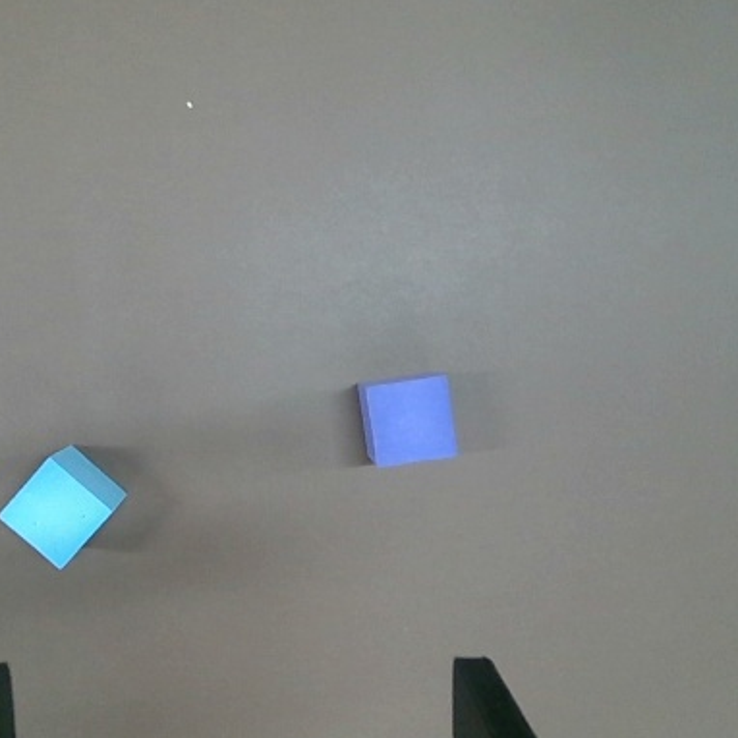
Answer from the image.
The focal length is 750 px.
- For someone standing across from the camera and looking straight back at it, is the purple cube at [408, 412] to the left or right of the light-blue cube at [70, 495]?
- left
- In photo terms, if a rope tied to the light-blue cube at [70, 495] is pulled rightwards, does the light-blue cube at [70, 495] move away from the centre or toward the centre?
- toward the centre
